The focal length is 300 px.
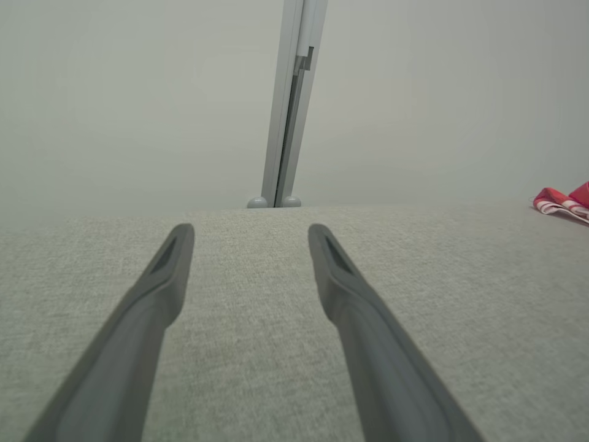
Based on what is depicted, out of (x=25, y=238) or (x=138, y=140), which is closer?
(x=25, y=238)

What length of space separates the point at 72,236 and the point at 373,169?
552 mm

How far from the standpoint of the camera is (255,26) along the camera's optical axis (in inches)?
16.80

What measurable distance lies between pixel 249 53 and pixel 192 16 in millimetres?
93

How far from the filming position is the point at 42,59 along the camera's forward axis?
35.4 cm

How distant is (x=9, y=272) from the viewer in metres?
0.165

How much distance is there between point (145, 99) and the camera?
1.388 ft

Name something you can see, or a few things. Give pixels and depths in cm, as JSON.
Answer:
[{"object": "grey upright post", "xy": [291, 92], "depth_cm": 50.7}, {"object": "table", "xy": [481, 307], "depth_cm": 19.0}]

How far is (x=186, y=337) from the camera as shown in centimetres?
14.1

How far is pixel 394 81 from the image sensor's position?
1.810ft

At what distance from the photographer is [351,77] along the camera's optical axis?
20.51 inches

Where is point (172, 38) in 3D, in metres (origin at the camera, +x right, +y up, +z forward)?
(-0.171, 0.258, 0.397)

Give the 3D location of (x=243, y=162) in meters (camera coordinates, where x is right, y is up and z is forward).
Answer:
(-0.089, 0.105, 0.528)

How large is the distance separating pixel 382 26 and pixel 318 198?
12.45 inches

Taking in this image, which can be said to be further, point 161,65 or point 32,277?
point 161,65

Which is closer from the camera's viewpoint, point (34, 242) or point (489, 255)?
point (34, 242)

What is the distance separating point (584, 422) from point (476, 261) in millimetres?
120

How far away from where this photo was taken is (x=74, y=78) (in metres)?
0.378
